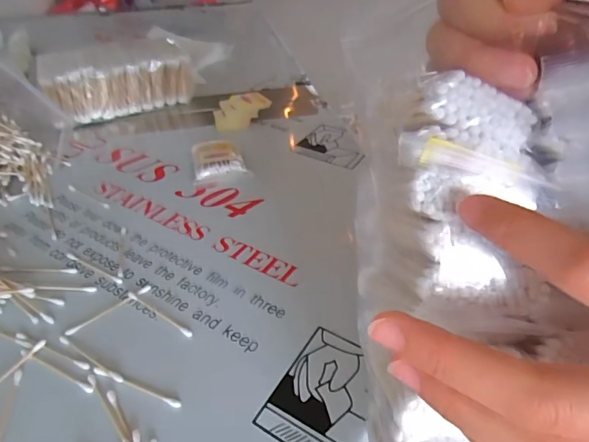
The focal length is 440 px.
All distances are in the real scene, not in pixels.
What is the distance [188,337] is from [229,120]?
0.380 metres

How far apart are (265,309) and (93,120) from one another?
1.496ft

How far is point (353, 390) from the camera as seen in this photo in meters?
0.297

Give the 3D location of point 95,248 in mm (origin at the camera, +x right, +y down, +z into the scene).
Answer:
(-191, 26, 421)

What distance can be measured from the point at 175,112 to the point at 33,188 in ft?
0.848

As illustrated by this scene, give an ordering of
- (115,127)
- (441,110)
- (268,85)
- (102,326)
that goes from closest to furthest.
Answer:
(441,110), (102,326), (115,127), (268,85)

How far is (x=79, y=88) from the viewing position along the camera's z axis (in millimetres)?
611

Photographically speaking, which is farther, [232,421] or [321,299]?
[321,299]

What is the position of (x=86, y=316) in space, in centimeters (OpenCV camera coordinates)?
(-16.6, 7.7, 35.0)

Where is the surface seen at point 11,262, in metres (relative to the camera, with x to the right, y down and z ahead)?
(-0.261, 0.038, 0.404)

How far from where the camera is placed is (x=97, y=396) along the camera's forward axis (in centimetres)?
29.3

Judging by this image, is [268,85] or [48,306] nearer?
[48,306]

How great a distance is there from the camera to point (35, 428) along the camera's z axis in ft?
0.913

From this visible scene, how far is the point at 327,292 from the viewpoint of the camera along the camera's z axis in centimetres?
36.6

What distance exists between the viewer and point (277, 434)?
274mm

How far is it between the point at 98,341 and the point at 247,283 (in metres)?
0.123

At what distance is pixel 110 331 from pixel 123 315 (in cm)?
1.7

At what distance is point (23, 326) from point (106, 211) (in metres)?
0.154

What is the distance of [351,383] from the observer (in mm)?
300

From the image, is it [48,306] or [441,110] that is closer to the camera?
[441,110]

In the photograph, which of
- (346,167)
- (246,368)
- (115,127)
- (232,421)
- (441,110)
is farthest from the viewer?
(115,127)

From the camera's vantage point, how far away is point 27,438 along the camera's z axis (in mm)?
273

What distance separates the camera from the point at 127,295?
36.6 cm
